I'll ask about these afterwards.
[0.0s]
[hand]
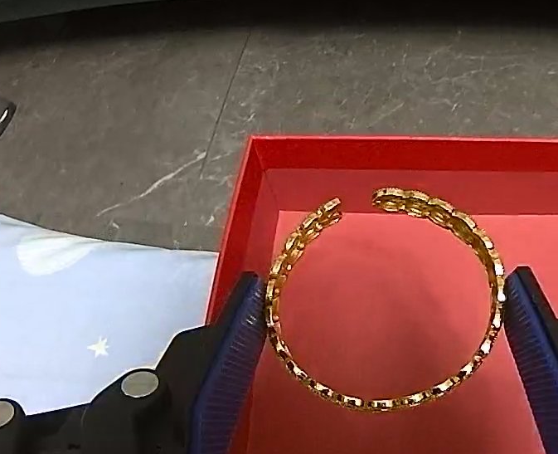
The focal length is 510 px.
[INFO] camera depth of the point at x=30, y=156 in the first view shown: 86 cm.
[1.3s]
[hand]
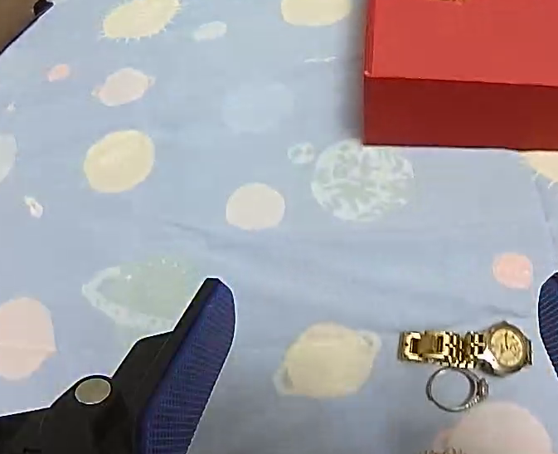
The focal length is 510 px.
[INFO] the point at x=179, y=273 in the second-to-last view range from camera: 22 cm.
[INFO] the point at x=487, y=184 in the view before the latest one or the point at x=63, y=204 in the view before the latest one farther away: The point at x=63, y=204 in the view before the latest one.
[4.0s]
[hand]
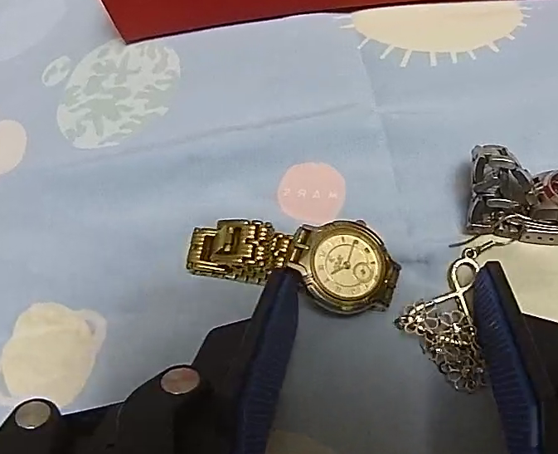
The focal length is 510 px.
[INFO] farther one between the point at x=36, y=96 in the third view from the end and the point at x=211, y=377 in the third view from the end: The point at x=36, y=96 in the third view from the end.
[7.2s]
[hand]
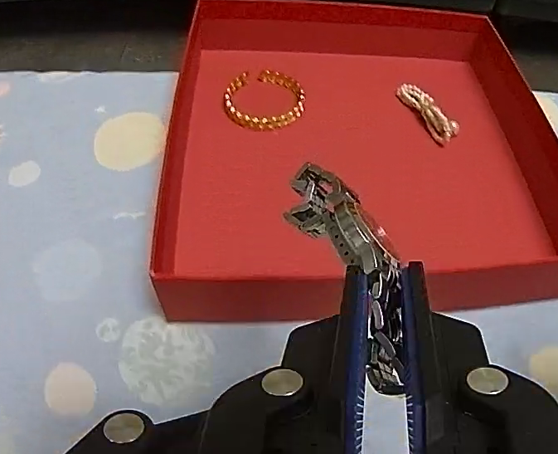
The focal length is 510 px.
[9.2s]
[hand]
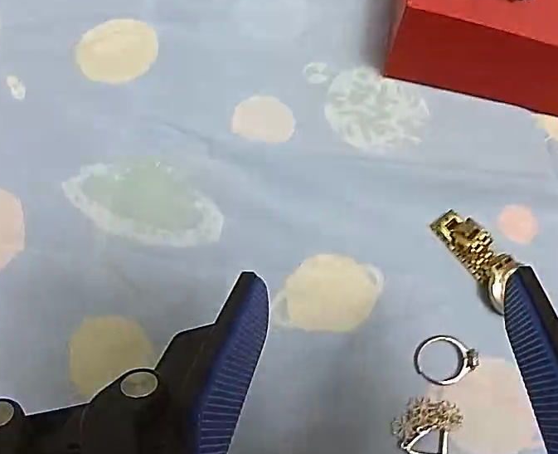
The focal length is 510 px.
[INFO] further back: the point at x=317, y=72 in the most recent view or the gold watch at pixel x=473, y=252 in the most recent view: The point at x=317, y=72 in the most recent view.
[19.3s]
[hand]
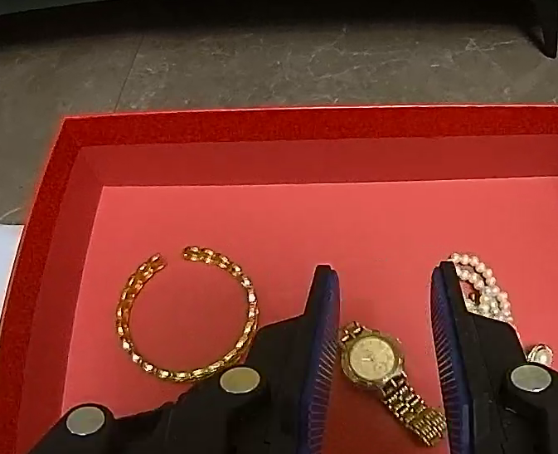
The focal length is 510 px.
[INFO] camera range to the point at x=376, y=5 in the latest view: 89 cm.
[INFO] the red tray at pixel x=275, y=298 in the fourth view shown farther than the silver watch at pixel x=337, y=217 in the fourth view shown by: 11 cm.
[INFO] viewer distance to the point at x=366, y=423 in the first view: 17 cm.
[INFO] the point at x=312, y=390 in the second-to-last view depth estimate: 18 cm.
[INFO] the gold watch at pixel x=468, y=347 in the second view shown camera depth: 20 cm.
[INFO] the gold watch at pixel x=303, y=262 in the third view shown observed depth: 13 cm.
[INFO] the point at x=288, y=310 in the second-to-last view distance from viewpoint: 20 cm.
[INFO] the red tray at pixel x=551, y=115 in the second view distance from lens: 22 cm.
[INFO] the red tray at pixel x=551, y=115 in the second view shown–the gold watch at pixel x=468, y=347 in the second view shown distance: 12 cm.
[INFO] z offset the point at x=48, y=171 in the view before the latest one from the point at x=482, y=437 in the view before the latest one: 4 cm.
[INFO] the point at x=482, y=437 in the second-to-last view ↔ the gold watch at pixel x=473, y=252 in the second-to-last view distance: 8 cm.
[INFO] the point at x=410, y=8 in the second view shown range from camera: 32 cm.
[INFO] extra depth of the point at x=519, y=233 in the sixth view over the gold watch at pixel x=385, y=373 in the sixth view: 3 cm.
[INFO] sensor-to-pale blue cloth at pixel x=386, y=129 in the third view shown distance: 14 cm.
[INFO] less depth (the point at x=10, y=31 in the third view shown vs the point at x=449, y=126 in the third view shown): The point at x=449, y=126 in the third view shown.
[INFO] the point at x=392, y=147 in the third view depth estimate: 14 cm.
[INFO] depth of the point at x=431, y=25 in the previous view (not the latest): 21 cm.
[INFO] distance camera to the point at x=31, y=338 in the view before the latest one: 19 cm.
